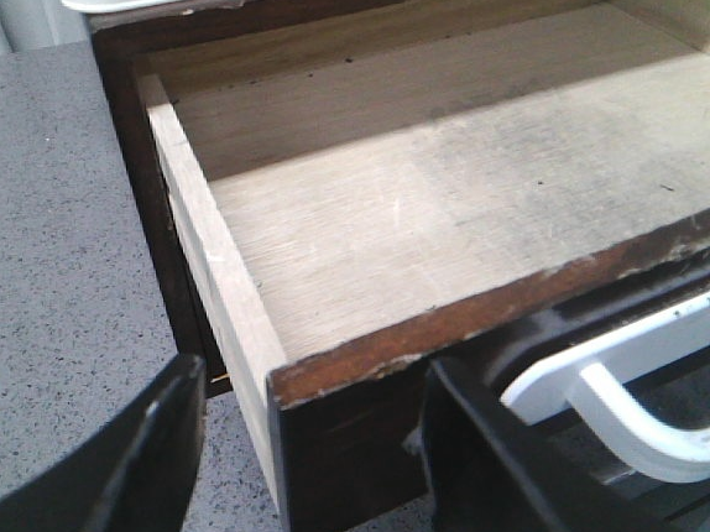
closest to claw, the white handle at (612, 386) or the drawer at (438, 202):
the white handle
